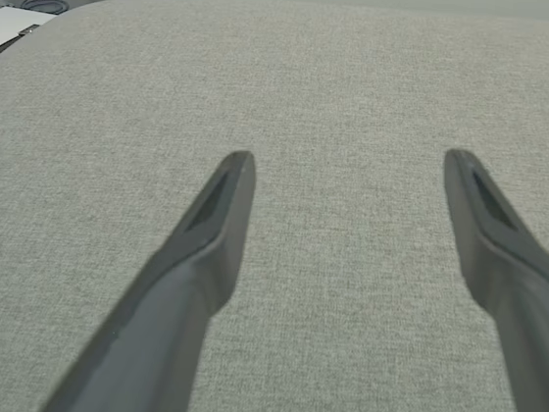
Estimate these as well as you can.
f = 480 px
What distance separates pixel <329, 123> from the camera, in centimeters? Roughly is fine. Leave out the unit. 30
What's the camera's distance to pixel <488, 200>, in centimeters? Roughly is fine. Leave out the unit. 9
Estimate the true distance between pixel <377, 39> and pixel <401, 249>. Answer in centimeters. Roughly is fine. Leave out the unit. 22
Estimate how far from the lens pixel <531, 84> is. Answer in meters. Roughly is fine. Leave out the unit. 0.32
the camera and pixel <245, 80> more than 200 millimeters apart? Yes.
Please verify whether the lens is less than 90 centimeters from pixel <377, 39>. Yes.
